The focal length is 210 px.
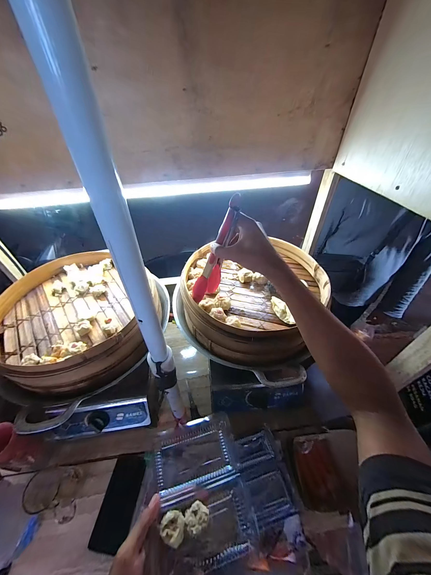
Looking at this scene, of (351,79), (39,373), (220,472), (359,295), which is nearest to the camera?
(220,472)

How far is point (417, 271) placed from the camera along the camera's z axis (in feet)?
3.107

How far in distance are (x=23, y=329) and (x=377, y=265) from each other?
131.1 centimetres

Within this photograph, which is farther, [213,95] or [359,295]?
[359,295]

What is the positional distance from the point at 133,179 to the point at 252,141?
32.0 cm

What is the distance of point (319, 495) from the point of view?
0.458 metres

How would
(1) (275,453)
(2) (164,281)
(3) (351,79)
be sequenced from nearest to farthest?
(3) (351,79), (1) (275,453), (2) (164,281)

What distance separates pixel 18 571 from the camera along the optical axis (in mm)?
441

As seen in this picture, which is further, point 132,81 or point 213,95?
point 213,95

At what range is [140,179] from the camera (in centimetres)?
53.5

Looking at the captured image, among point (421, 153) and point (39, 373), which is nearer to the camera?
point (421, 153)

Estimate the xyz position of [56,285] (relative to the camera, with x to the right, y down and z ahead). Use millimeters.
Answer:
(-461, -5, 598)

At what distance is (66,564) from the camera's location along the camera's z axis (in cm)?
45.1

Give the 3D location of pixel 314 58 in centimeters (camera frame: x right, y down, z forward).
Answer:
(20.7, -47.7, 42.9)

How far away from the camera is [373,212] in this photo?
85.7 centimetres

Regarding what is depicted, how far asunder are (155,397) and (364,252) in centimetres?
107.4

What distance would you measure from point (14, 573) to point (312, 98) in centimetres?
123.1

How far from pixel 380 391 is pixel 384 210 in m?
0.846

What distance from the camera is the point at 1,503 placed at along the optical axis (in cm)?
41.0

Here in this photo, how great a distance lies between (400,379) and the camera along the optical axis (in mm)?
435

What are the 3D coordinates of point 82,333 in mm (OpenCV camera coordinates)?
(-318, 110, 494)

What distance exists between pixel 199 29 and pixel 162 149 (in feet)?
0.705

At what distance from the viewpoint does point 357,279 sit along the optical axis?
3.166 feet
